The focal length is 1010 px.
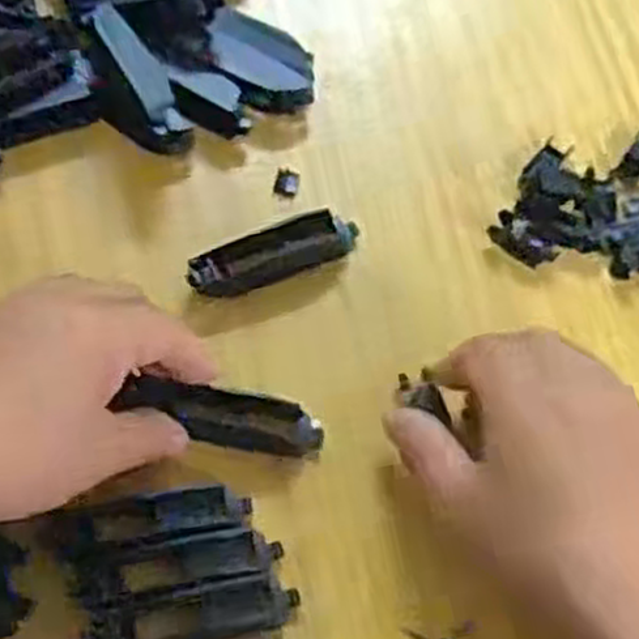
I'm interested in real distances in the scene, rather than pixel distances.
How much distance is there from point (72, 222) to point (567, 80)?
24.1cm

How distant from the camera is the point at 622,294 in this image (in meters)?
0.44

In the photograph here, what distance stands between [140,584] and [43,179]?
182mm

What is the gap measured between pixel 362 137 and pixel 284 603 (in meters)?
0.21

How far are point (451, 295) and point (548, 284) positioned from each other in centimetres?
4.2

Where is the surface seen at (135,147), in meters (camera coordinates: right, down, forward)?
(-0.081, -0.075, 0.440)

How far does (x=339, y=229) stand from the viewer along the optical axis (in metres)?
0.43

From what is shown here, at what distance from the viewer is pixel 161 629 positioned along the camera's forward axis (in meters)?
0.34

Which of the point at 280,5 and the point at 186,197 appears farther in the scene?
the point at 280,5

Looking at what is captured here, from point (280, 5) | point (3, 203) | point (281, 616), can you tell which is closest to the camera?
point (281, 616)

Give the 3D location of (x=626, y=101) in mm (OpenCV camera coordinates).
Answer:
(141, -100, 495)

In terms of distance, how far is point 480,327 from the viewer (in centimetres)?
42.6

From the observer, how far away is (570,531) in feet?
1.04

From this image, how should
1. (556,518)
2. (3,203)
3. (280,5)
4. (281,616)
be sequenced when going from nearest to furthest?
(556,518)
(281,616)
(3,203)
(280,5)

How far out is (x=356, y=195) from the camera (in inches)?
17.59

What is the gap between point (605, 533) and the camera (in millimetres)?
316

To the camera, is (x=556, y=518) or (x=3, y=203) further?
(x=3, y=203)

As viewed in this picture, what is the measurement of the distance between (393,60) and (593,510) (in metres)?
0.25

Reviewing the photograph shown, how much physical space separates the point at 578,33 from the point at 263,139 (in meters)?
0.17

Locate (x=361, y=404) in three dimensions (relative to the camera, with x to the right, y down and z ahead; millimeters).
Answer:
(16, 34, 401)

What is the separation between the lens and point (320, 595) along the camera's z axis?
1.170 feet

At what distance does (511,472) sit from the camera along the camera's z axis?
32.6 centimetres

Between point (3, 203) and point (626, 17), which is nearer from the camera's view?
point (3, 203)
